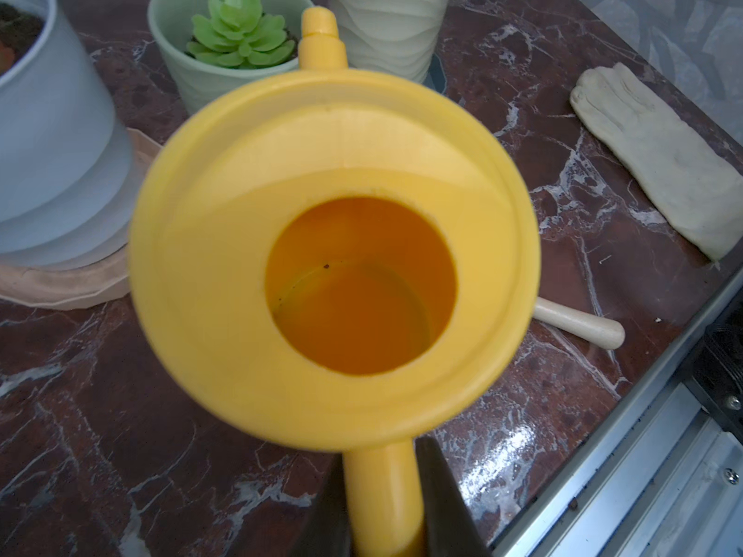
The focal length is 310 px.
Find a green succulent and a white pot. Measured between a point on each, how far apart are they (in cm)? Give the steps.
Green succulent: at (243, 37), depth ≈ 19.7 cm
White pot: at (38, 149), depth ≈ 13.8 cm
Offset across the image ≈ 10.9 cm
Depth offset = 19.7 − 13.8 = 5.9 cm
Straight-line distance = √(offset across the image² + depth offset²) = √(10.9² + 5.9²) = 12.4 cm
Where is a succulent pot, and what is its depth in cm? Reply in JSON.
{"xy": [202, 80], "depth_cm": 18.1}
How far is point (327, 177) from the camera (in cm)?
6.7
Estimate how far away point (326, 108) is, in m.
0.067
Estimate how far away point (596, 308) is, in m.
0.275
